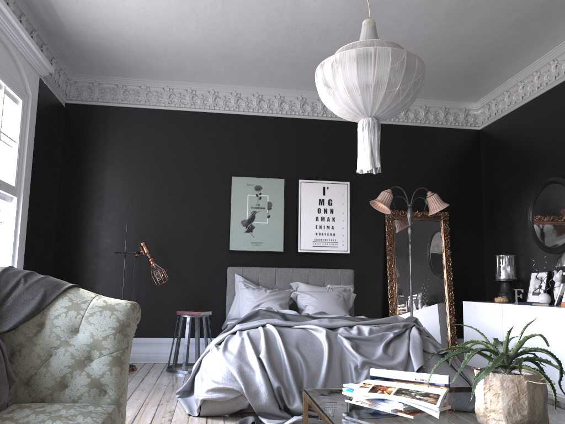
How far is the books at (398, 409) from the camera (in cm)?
192.8
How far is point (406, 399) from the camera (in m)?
1.95
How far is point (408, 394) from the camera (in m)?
1.86
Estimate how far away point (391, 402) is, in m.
1.96
